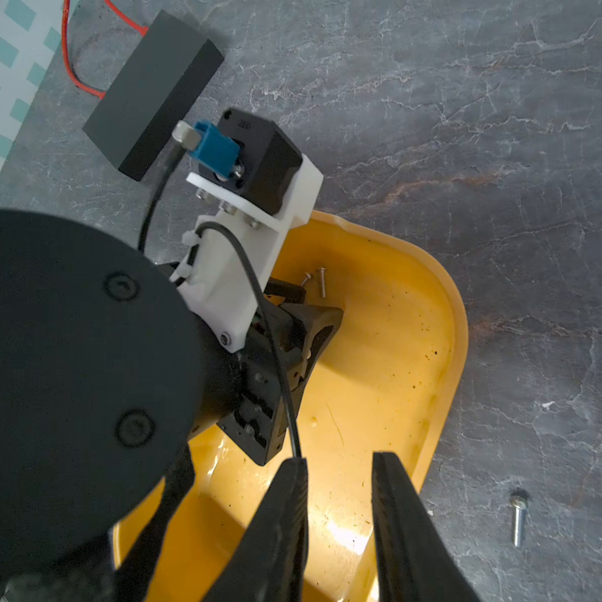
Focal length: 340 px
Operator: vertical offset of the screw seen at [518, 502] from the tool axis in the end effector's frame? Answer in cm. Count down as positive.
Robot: 9.9
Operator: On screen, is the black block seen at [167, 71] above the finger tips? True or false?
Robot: true
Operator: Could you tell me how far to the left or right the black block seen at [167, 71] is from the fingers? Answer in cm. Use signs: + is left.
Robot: 18.5
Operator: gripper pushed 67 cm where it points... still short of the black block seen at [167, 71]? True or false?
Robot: false
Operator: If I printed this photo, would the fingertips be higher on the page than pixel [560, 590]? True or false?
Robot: true
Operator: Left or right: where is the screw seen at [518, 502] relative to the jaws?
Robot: right
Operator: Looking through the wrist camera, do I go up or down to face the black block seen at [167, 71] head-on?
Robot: up
